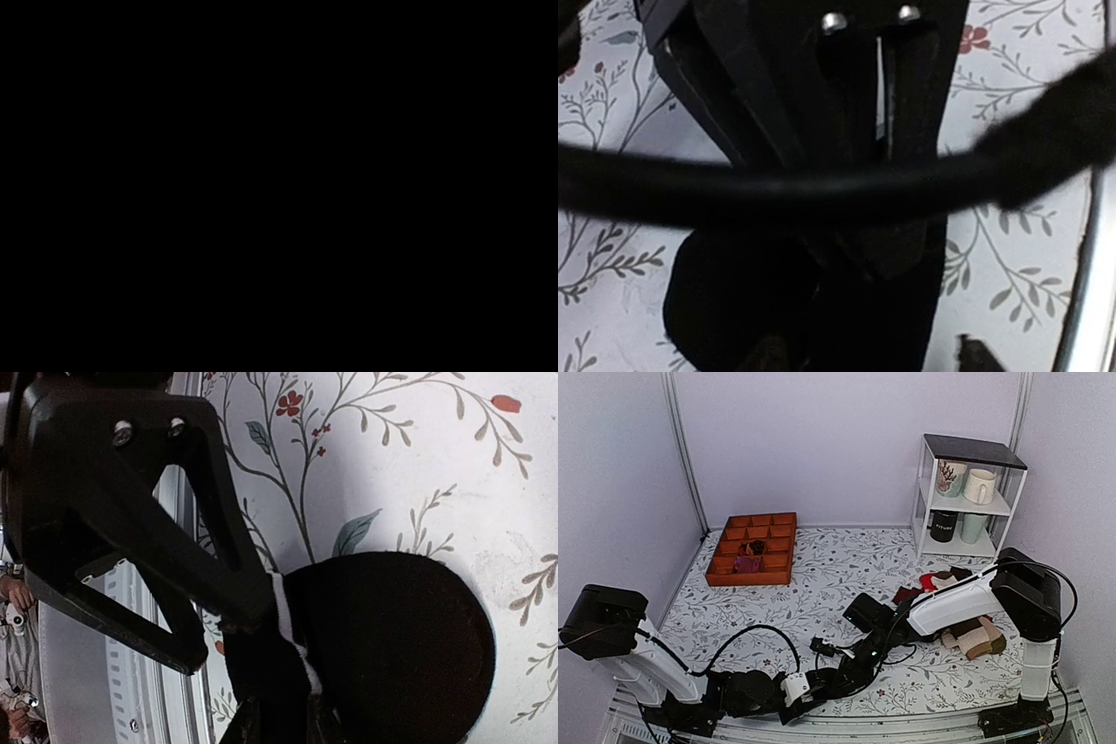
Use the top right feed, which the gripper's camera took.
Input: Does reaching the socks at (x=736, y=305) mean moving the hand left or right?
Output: left
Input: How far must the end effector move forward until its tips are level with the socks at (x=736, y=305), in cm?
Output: 3
